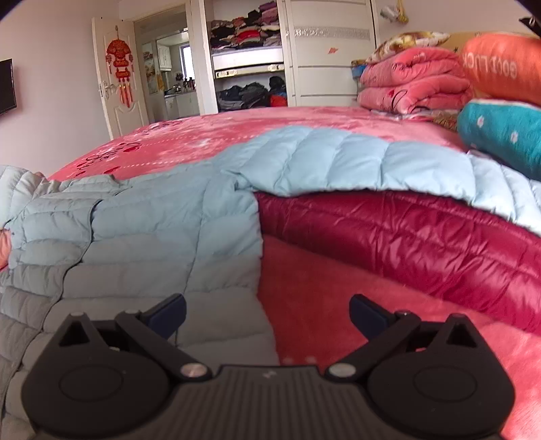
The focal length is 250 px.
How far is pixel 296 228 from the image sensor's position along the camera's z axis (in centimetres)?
23.6

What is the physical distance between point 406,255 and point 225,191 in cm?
17.7

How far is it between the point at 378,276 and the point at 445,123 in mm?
878

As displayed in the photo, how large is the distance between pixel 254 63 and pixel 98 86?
61.03 inches

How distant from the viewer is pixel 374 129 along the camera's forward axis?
2.057ft

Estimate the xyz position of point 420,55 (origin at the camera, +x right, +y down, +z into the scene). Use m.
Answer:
(0.611, -0.736, 0.686)

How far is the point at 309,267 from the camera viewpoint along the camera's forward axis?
0.223 metres

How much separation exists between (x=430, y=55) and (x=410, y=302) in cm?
108.7

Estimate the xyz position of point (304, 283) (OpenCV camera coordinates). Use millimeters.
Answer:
(30, 38, 209)

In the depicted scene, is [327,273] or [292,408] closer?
[292,408]

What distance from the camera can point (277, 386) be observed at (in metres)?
0.051

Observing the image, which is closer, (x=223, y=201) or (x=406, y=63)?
(x=223, y=201)

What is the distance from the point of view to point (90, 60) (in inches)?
60.00

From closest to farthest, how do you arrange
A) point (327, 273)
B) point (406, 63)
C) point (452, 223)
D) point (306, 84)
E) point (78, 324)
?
1. point (78, 324)
2. point (452, 223)
3. point (327, 273)
4. point (406, 63)
5. point (306, 84)

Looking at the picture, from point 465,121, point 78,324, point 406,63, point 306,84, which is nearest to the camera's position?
point 78,324

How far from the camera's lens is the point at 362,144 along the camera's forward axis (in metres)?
0.218

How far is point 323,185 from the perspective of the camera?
20.1 cm

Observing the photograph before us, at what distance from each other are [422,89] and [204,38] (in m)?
1.963

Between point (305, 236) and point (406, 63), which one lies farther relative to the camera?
point (406, 63)

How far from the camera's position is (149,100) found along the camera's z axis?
2.566 meters

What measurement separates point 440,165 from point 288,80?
223.5 cm

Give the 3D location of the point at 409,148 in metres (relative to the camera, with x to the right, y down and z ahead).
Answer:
(0.137, -0.087, 0.210)

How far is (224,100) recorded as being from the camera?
2188 millimetres
